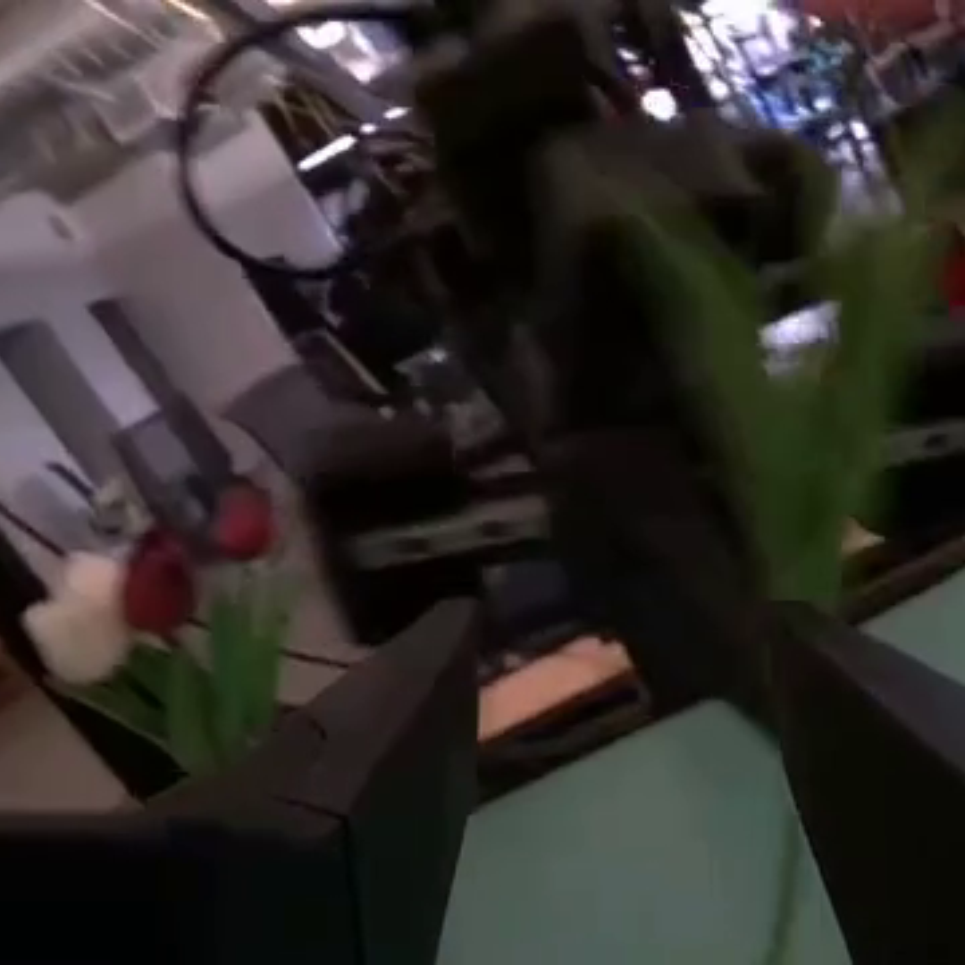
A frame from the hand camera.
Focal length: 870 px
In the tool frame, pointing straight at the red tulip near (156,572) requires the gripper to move down.
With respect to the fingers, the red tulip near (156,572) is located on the left.
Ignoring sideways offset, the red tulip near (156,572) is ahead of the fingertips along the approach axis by 25.8 cm.
